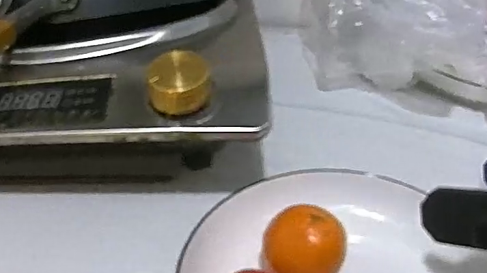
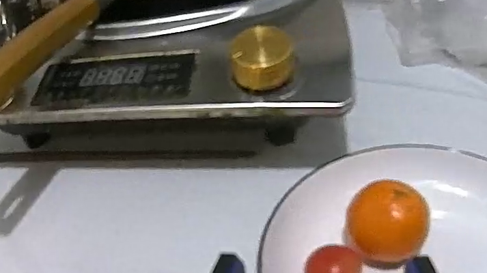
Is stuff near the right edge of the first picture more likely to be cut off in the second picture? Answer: Yes.
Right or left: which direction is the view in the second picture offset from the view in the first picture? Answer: Left.
